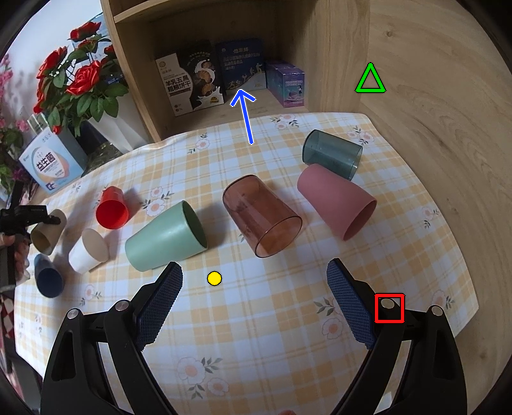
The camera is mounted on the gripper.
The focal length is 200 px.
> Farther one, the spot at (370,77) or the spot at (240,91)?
spot at (240,91)
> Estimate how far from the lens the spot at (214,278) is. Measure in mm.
247
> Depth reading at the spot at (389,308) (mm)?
63
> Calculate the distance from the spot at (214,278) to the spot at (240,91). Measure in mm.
642
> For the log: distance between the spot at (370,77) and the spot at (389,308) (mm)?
521
